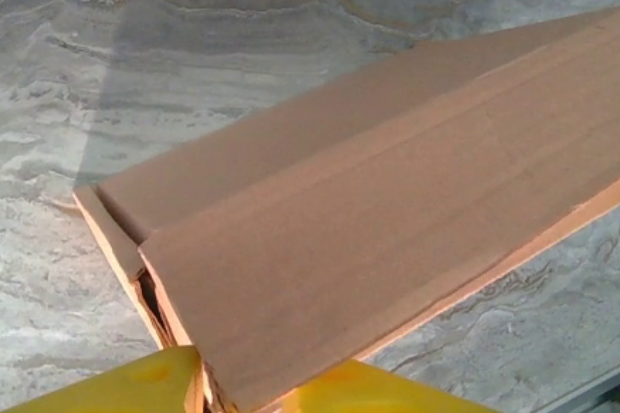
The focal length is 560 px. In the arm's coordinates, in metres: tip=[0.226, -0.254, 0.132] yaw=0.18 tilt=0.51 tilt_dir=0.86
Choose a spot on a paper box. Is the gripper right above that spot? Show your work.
Paper box: pixel (396, 207)
Going straight down, the gripper lands at: (240, 375)
Error right in the picture ≈ 0.030 m
Error up in the picture ≈ 0.026 m
Picture right, in the arm's axes = (cos(yaw), sin(yaw)) = (cos(0.18), sin(0.18)) = (0.984, 0.179)
Picture up, in the arm's axes = (-sin(yaw), cos(yaw)) = (-0.179, 0.984)
Move = error right × picture right + error up × picture up = 0.030 × (0.984, 0.179) + 0.026 × (-0.179, 0.984) = (0.025, 0.031) m
New position = tip + move = (0.226, -0.254) + (0.025, 0.031) = (0.251, -0.223) m
Distance to move = √(0.025² + 0.031²) = 0.040 m
Lined up (within 0.02 m)? 0.040 ≥ 0.02, so no
